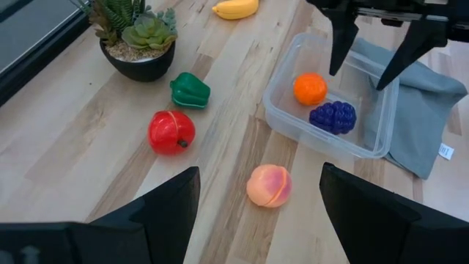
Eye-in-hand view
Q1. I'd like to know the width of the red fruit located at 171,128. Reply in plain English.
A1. 5.5 centimetres

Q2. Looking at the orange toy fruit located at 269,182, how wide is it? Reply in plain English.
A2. My estimate is 5.3 centimetres.

